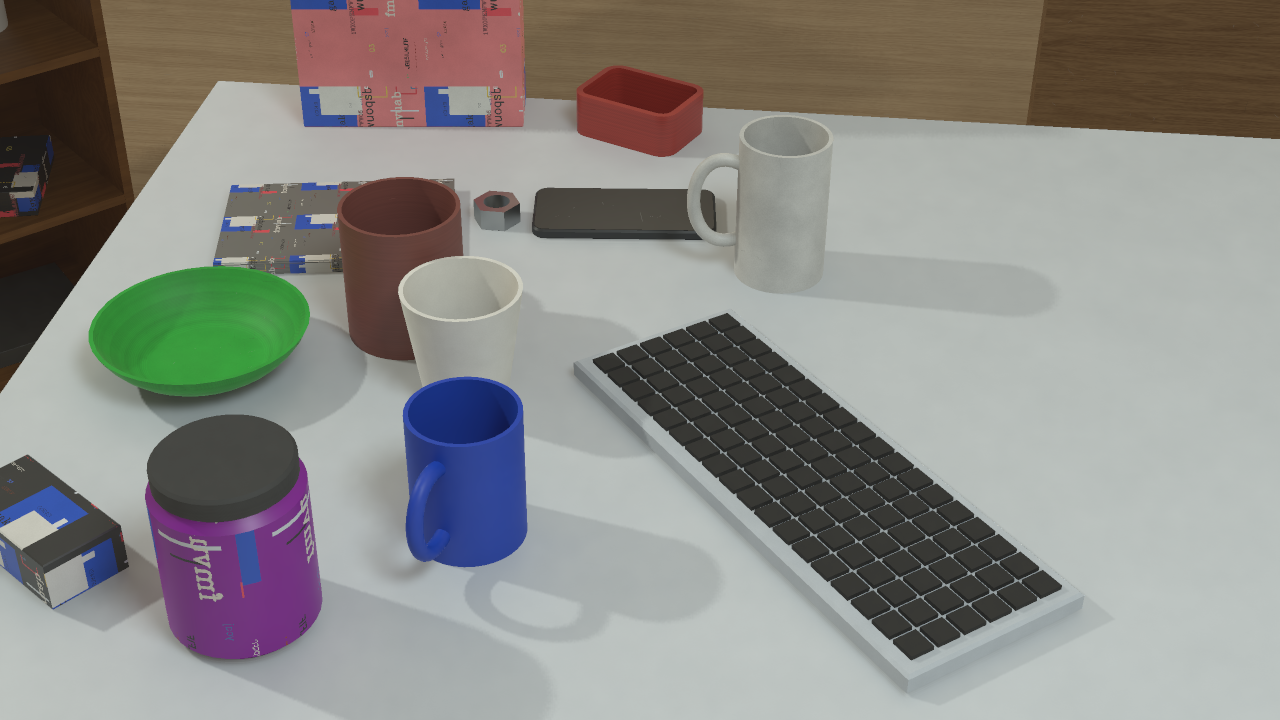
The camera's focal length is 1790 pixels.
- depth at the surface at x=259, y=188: 1.42 metres
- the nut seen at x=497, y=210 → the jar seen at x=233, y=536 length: 0.50 metres
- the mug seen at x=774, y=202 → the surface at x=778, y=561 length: 0.32 metres
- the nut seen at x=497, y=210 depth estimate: 1.38 metres
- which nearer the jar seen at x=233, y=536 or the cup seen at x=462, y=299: The jar
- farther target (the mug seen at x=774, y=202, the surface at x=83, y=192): The surface at x=83, y=192
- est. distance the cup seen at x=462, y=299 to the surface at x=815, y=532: 0.30 metres
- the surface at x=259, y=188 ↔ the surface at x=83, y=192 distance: 1.02 metres
